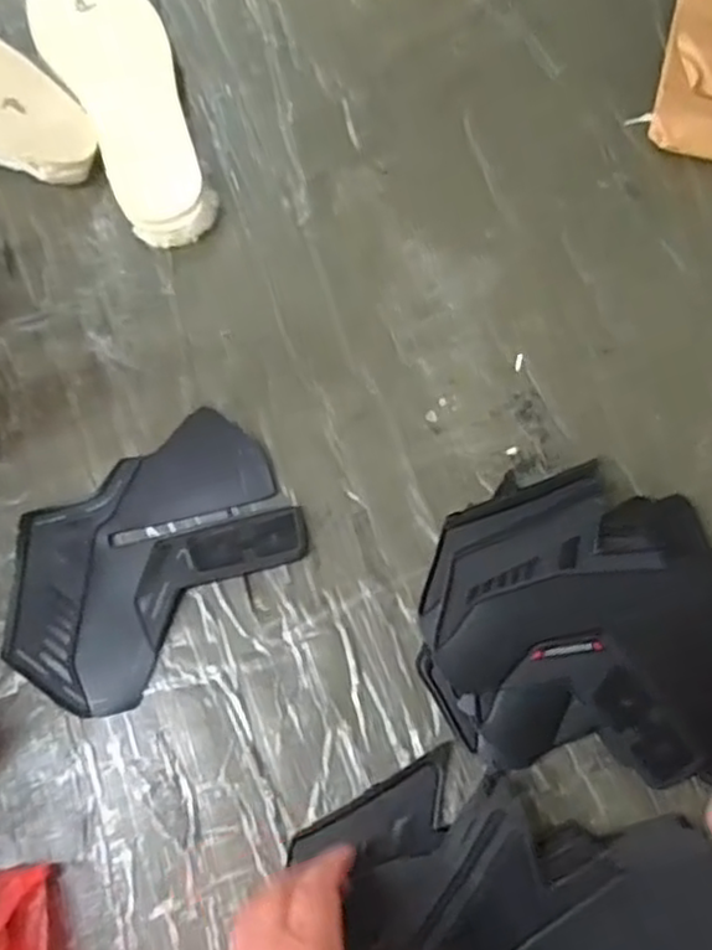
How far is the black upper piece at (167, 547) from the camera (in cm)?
51.9
